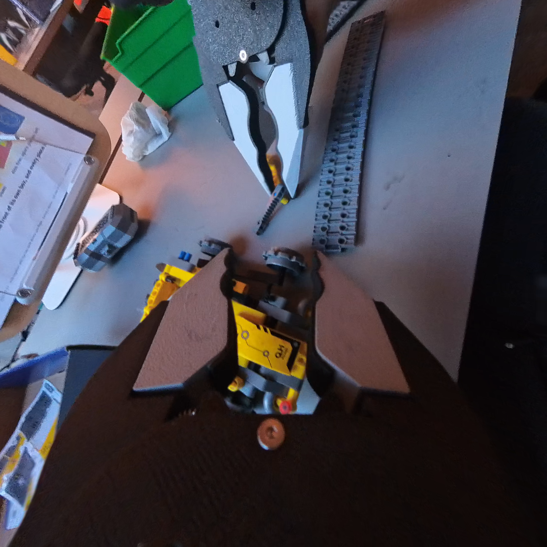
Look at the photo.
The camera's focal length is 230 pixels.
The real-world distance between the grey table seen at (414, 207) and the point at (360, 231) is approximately 0.04 meters.
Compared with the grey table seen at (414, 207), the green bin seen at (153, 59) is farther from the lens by 0.16 meters.
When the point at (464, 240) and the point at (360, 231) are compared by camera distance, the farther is the point at (360, 231).
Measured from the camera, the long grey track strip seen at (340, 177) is 0.21 meters away.
